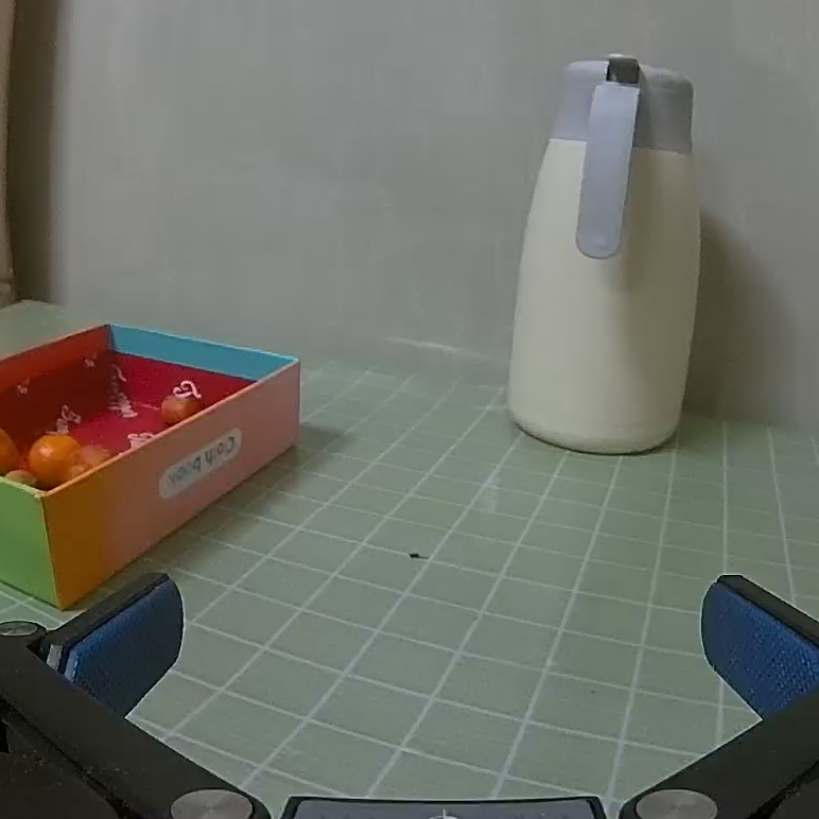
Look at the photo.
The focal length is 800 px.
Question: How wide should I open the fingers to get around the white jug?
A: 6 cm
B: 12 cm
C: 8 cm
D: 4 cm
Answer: B

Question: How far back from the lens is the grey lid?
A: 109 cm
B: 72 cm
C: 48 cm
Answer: C

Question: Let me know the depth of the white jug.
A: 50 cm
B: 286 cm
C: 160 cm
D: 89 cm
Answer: A

